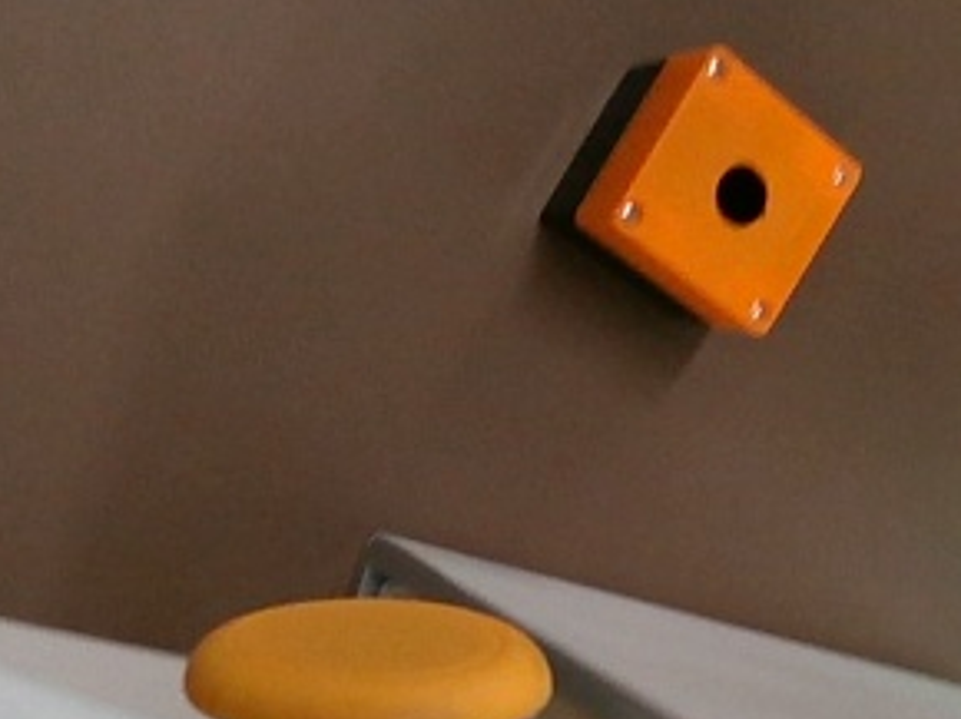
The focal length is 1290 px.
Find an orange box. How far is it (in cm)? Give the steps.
Position in the image: (700, 177)
Opposite edges: (604, 114), (818, 248)
Size in the image = sqrt((818 - 604)**2 + (248 - 114)**2) = 252 px
Actual size ~ 9.5 cm
Distance = focal length * actual size / size in the image = 1290 * 9.5 / 252 = 48.6 cm
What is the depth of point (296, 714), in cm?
13.2
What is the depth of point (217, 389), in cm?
47.3
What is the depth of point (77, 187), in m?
0.440
